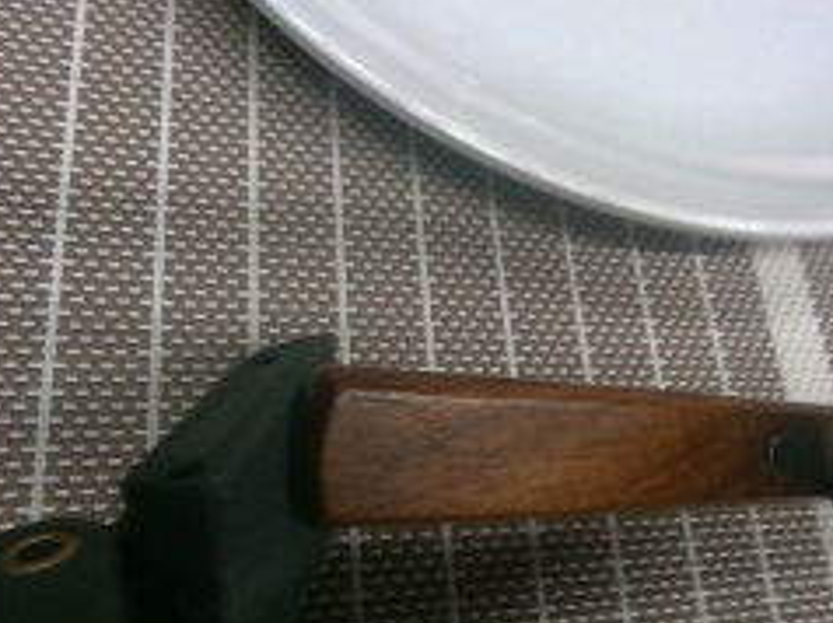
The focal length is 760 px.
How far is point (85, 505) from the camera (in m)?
0.093
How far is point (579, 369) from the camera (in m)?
0.123
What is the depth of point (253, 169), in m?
0.117
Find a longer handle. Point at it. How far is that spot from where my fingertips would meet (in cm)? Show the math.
Where the fingertips would meet: pixel (590, 407), depth ≈ 11.2 cm
Longer handle: pixel (442, 446), depth ≈ 7.9 cm
Ahead = object depth − fingertip depth = 7.9 − 11.2 = -3.3 cm
Right of the fingertips ≈ -1.8 cm
Down from the fingertips ≈ 0.2 cm
Total distance = √(ahead² + right² + down²) = √((-3.3)² + (-1.8)² + 0.2²) = 3.8 cm
